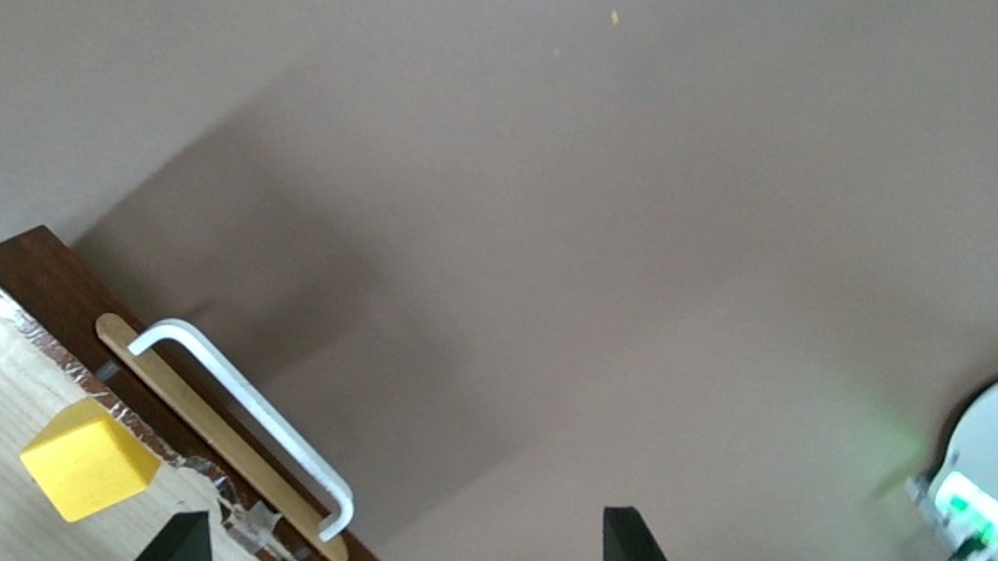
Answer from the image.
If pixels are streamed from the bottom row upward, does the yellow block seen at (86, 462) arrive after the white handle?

No.

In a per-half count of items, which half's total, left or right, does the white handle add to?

Left.

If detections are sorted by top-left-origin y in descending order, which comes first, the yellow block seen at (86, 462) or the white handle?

The yellow block.

